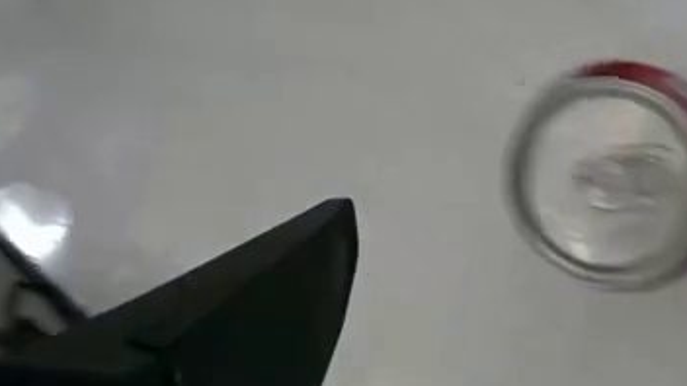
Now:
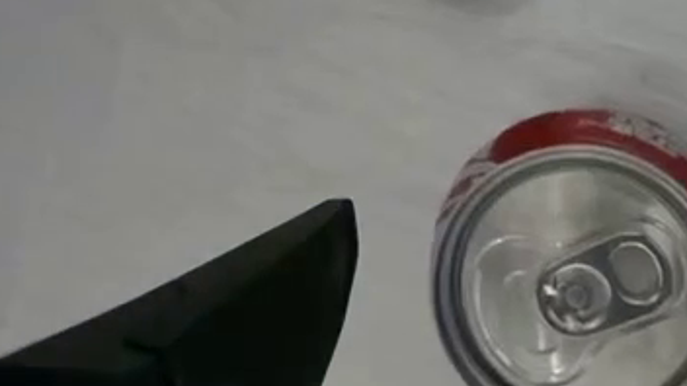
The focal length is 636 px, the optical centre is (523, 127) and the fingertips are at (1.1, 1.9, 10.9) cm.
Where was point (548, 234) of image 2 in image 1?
[600, 137]
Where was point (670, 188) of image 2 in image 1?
out of view
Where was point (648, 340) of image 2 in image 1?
[645, 226]
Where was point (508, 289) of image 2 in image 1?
[560, 164]
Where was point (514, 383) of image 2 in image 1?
[542, 228]
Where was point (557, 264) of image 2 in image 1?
[599, 158]
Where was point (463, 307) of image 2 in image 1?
[525, 165]
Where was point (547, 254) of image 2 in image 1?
[594, 149]
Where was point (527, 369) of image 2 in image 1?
[555, 222]
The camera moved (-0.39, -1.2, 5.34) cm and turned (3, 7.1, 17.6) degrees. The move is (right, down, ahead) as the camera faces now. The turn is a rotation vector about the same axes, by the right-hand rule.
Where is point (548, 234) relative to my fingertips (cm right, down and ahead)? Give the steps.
In image 1: (600, 137)
Lens distortion: small
Corrected for the turn = (600, 137) rotated by (-3, -7.1, -17.6) degrees = (527, 158)
Parallax in y = 158 - 234 = -76 px
Pixels from centre = 158 - 127 = 31 px
Depth = (focal length * move down - pixels from centre * move ahead) / parallax = (636 * (-1.2) - 31 * 5.34) / (-76) = (-763.2 - 165.54) / (-76) = -928.74 / (-76) = 12.2 cm
Right of the camera = (x - centre x) * depth / focal length = (548 - 523) * 12.2 / 636 = 0.5 cm
Down from the camera = (y - centre y) * depth / focal length = (234 - 127) * 12.2 / 636 = 2.1 cm
From the fingertips = (right, down, depth) - fingertips = (0.5, 2.1, 12.2) - (1.1, 1.9, 10.9) = (-0.6, 0.2, 1.3) cm
Would the fingertips close on that exact spot? maybe
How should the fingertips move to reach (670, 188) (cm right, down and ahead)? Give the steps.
In image 1: out of view, so can't triangulate
Estimated depth ~ 11.6 cm
Right of the camera = (x - centre x) * depth / focal length = (670 - 523) * 11.6 / 636 = 2.7 cm
Down from the camera = (y - centre y) * depth / focal length = (188 - 127) * 11.6 / 636 = 1.1 cm
From the fingertips = (right, down, depth) - fingertips = (2.7, 1.1, 11.6) - (1.1, 1.9, 10.9) = (1.6, -0.8, 0.7) cm
Would the fingertips close on that exact spot? maybe
